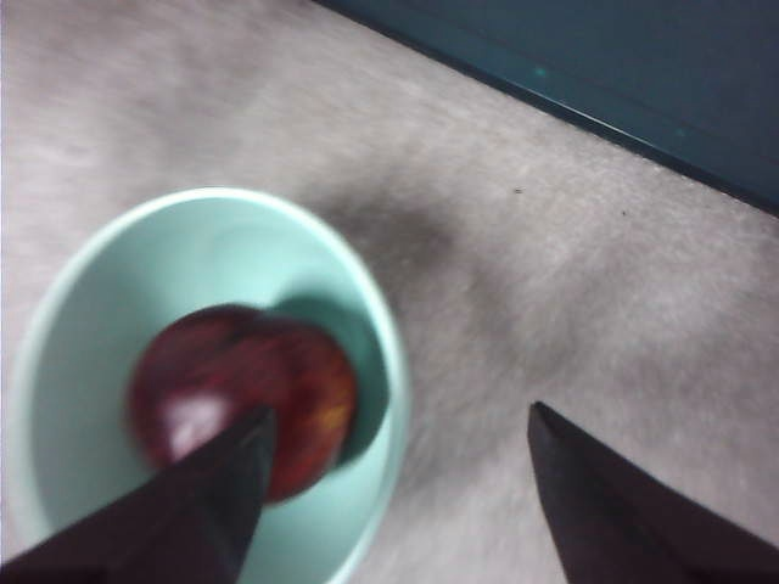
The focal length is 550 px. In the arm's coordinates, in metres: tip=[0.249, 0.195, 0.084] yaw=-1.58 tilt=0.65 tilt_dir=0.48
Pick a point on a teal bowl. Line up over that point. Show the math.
Teal bowl: at (192, 250)
Where the gripper would land: (464, 415)
Offset right in the picture ≈ -0.083 m
Offset up in the picture ≈ 0.053 m
Picture right, in the arm's axes = (cos(yaw), sin(yaw)) = (cos(-1.58), sin(-1.58)) = (-0.009, -1.000)
Picture up, in the arm's axes = (-sin(yaw), cos(yaw)) = (1.000, -0.009)
Move = offset right × picture right + offset up × picture up = -0.083 × (-0.009, -1.000) + 0.053 × (1.000, -0.009) = (0.054, 0.083) m
Goal = tip + move = (0.249, 0.195) + (0.054, 0.083) = (0.303, 0.278) m
Distance to move = √(0.054² + 0.083²) = 0.099 m
Lined up to begin with (within 0.02 m)? 0.099 ≥ 0.02, so no
